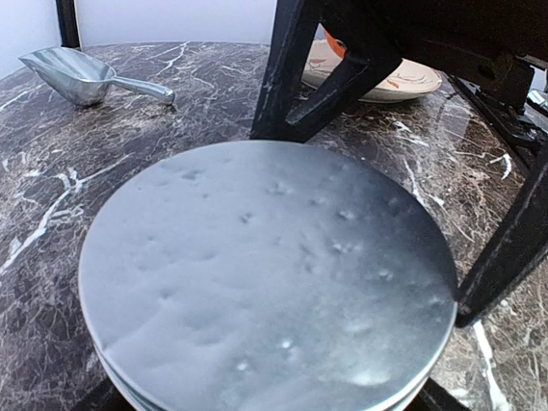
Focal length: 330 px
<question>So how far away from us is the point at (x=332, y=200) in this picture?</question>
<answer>Approximately 0.079m</answer>
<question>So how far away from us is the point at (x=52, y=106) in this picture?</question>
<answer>Approximately 0.285m</answer>
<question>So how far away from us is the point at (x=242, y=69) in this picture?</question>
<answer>Approximately 0.365m</answer>
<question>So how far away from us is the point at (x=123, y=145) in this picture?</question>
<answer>Approximately 0.224m</answer>
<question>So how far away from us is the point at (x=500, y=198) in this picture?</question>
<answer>Approximately 0.199m</answer>
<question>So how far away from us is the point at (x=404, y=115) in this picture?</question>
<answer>Approximately 0.293m</answer>
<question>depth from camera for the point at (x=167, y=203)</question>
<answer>Approximately 0.074m</answer>
